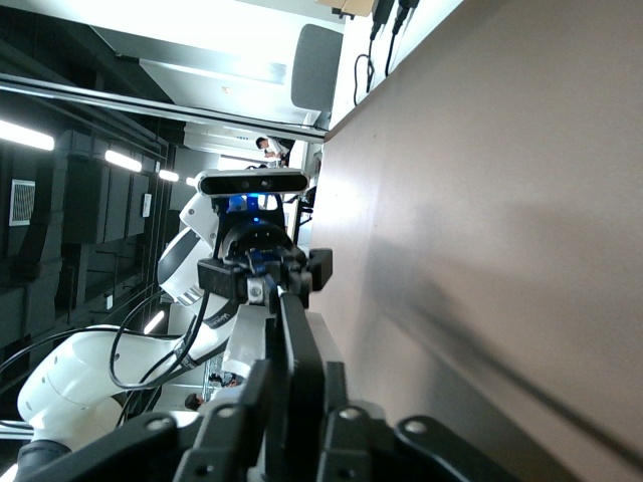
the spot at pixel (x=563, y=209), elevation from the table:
0 mm
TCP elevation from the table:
157 mm
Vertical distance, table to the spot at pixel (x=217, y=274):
212 mm
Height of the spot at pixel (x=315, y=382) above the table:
152 mm
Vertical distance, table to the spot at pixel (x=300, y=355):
158 mm
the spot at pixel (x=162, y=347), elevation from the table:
294 mm
